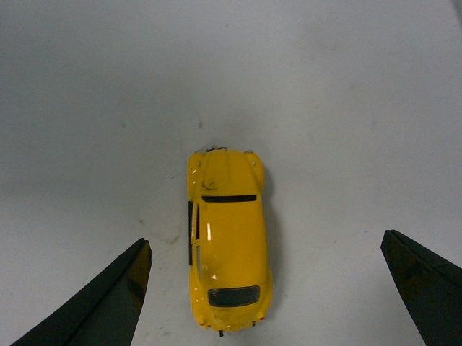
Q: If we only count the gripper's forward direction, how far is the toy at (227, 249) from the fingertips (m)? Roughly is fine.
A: Something like 0.03 m.
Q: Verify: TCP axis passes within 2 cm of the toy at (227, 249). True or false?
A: false
